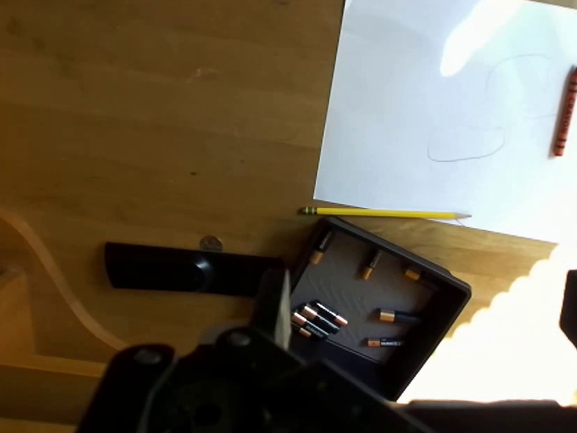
(1) what's the real distance the spot at pixel (144, 293) to the spot at pixel (224, 205)
Solution: approximately 14.8cm
(2) From where this photo was taken, how far away is the spot at pixel (17, 71)?
Solution: approximately 52.3cm
(3) The spot at pixel (41, 381) and the spot at pixel (359, 375): which one is nearer to the camera?
Solution: the spot at pixel (41, 381)
(4) How far away from the viewer does the spot at pixel (466, 319) sit?
Solution: approximately 55.6cm
(5) Can you tell how far the spot at pixel (144, 293) is from the camera?
Solution: approximately 59.7cm
(6) how far away is the spot at pixel (224, 205) from the camera in this shot
Solution: approximately 54.5cm
(7) From this vantage point, how far off is the spot at pixel (470, 340)?
Solution: approximately 56.5cm
